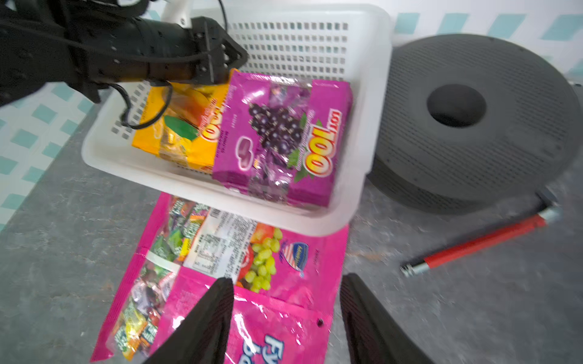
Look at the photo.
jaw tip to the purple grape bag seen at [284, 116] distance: 19.1 cm.
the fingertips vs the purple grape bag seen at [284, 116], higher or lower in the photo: Lower.
